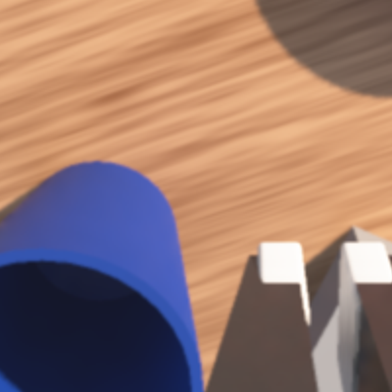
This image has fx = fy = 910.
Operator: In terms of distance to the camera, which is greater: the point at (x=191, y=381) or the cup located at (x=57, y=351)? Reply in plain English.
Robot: The cup located at (x=57, y=351) sits farther back.
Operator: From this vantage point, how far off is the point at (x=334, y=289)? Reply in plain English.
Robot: The point at (x=334, y=289) sits about 30.8 centimetres away.
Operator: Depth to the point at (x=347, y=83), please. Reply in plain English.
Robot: I'd say 29.8 centimetres.
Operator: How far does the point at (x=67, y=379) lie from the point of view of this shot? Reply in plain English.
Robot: Somewhere near 28.7 centimetres.
